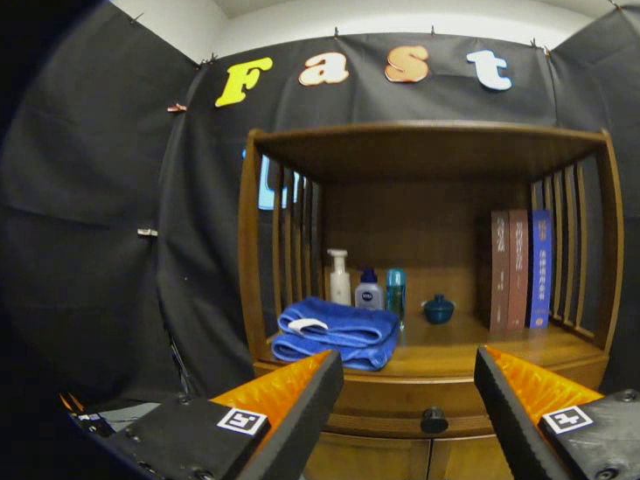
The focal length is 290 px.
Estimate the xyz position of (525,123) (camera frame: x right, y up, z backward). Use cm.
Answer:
(75.7, 53.8, -81.4)

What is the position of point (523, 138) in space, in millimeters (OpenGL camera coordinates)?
(267, 165, -296)

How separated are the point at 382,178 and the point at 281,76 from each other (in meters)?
0.95

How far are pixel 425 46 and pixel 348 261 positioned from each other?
1.17m

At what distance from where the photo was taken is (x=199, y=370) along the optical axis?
3.859 feet

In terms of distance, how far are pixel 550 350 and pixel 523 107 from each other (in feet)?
3.54

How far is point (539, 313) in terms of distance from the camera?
0.41 metres

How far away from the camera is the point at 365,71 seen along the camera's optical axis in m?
1.03

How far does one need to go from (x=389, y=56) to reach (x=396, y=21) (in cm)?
38.6

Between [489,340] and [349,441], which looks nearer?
[349,441]

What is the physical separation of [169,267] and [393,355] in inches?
45.55

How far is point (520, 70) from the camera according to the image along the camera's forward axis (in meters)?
0.82

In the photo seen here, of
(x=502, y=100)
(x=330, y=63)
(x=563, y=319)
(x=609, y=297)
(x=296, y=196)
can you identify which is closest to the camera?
(x=609, y=297)

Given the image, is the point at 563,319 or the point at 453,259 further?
the point at 453,259

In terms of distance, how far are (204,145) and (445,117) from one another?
106.2 cm

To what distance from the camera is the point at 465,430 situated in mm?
282

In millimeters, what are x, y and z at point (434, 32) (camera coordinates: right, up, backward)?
(444, 1184, -971)

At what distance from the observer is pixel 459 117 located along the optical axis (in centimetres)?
89.8

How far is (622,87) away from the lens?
411 millimetres

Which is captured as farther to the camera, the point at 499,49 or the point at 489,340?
the point at 499,49

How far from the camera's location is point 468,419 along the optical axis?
29.3 cm

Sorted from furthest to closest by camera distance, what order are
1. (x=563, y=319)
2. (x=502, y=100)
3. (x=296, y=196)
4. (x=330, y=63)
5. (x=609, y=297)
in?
(x=330, y=63) > (x=502, y=100) > (x=296, y=196) > (x=563, y=319) > (x=609, y=297)

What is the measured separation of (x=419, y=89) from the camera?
37.54 inches
